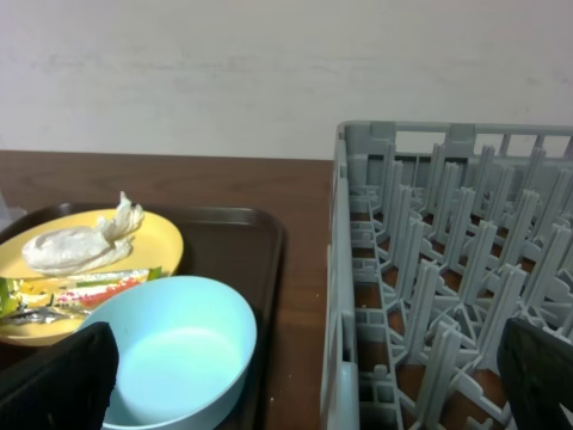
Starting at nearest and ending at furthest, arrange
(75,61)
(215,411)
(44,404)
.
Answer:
(44,404) < (215,411) < (75,61)

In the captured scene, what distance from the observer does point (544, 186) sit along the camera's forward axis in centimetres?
43.0

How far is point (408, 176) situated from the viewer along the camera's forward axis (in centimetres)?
46.6

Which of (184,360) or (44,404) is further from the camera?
(184,360)

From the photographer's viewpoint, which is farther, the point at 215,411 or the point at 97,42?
the point at 97,42

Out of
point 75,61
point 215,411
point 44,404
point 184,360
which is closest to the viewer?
point 44,404

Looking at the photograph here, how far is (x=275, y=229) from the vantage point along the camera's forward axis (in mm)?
431

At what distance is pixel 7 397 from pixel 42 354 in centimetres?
1.3

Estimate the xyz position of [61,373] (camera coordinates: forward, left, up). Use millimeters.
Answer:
(77, 44, -31)

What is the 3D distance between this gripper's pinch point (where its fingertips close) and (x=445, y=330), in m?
0.131

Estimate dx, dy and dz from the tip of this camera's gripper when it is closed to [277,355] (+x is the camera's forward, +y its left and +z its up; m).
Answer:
(0.200, 0.010, -0.072)

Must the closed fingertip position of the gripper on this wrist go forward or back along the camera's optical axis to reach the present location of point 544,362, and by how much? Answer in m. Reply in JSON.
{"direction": "back", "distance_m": 0.018}

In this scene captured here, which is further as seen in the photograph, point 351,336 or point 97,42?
point 97,42

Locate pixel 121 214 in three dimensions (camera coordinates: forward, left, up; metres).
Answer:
(0.417, 0.175, 0.001)

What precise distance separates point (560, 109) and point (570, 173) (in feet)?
0.573

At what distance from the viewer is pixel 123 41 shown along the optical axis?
0.542m

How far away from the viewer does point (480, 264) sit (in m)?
0.291

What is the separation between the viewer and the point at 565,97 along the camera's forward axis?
1.704 feet

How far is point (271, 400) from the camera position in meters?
0.263

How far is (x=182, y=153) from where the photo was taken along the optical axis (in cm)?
62.2

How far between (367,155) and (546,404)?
41.7cm

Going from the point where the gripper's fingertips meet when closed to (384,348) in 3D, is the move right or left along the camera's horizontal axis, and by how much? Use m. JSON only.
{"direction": "right", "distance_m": 0.070}

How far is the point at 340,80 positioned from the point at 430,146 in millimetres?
158

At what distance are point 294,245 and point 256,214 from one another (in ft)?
0.216

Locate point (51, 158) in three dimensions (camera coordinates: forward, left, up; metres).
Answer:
(0.625, 0.373, 0.090)

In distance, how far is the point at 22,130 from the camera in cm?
63.5

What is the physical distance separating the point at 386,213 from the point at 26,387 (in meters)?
0.383
